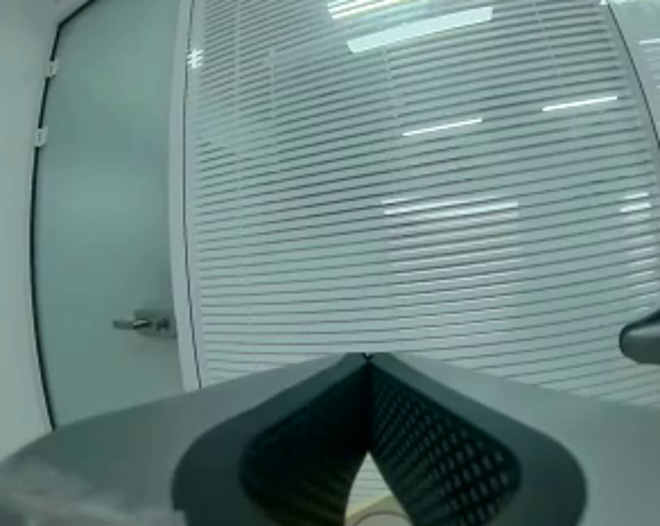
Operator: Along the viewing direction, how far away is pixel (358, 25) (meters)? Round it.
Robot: 0.66m
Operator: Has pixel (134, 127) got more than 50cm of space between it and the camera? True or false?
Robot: True
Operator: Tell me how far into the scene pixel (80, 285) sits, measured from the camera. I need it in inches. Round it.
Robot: 42in
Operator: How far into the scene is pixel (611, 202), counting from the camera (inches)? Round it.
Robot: 20in
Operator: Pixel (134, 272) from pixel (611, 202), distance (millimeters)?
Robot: 1176mm
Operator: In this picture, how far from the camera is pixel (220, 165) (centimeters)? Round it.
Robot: 81cm
